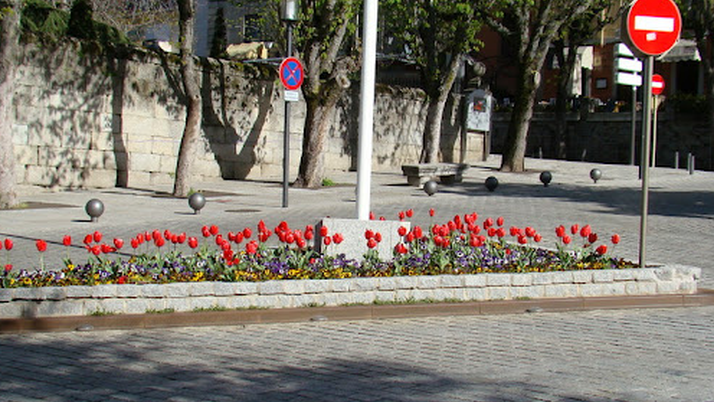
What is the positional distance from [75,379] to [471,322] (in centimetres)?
367

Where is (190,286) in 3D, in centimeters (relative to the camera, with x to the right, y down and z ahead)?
(-139, 71, 819)

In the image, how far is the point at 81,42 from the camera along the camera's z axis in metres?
20.9

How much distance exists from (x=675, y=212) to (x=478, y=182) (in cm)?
833

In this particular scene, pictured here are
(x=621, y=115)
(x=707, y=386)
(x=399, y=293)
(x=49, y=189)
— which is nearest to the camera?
(x=707, y=386)

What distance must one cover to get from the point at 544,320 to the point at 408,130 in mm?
23481

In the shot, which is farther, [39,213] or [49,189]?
[49,189]

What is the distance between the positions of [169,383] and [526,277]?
14.0 feet

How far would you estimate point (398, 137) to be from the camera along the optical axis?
103ft

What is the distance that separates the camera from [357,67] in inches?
1042

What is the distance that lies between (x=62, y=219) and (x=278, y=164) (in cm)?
1120

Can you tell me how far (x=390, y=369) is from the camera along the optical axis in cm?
659

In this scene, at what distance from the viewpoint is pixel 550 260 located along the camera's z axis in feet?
33.0

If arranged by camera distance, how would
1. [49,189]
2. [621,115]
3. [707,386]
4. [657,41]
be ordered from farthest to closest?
[621,115] → [49,189] → [657,41] → [707,386]

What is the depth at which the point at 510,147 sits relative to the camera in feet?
99.6

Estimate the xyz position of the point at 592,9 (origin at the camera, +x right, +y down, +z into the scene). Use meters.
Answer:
(8.98, -7.30, 37.59)

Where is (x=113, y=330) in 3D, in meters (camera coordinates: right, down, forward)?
(-1.93, 1.02, 7.74)

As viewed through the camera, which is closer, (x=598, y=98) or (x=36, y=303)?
(x=36, y=303)

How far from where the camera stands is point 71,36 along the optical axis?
20916 millimetres

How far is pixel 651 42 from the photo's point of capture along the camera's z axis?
1050cm

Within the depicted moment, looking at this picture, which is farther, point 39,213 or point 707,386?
point 39,213

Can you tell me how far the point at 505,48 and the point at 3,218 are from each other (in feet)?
131

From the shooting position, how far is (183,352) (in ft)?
23.0
